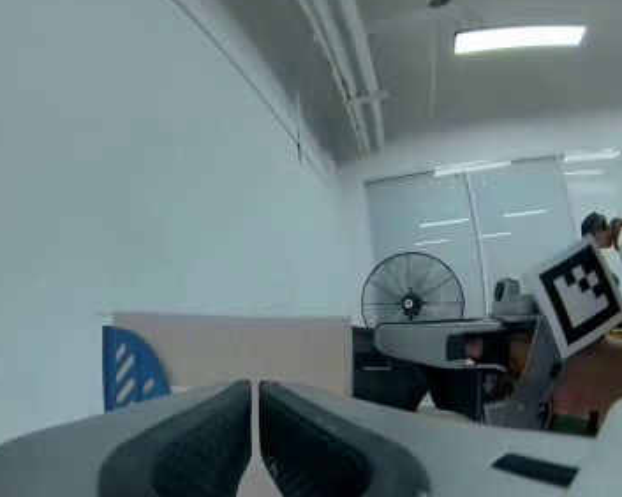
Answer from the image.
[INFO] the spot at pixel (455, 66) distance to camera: 9.1 feet
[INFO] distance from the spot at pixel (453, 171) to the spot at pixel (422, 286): 4.9 feet
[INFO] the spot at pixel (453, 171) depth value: 9.4 feet
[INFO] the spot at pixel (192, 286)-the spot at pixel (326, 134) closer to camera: the spot at pixel (192, 286)
